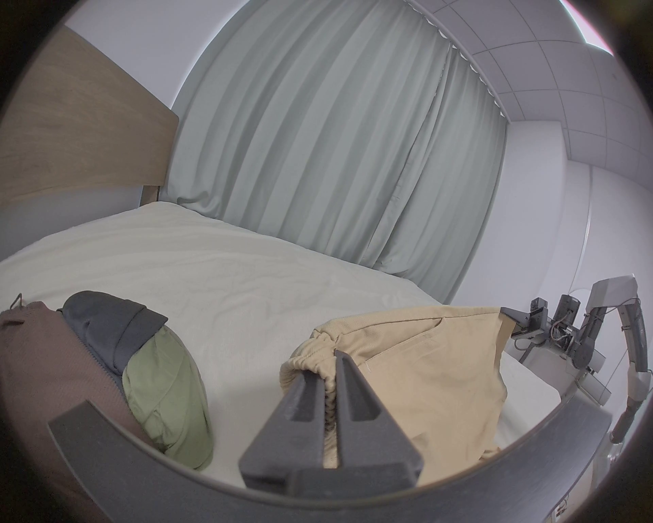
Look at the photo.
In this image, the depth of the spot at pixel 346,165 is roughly 1011 millimeters.
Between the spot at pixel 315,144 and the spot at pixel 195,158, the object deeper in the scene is the spot at pixel 315,144.
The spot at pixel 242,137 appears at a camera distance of 767 millimeters.
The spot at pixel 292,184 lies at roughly 966 millimeters from the camera.
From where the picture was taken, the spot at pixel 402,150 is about 1074 millimeters away.
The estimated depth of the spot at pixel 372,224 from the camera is 1235 millimeters.
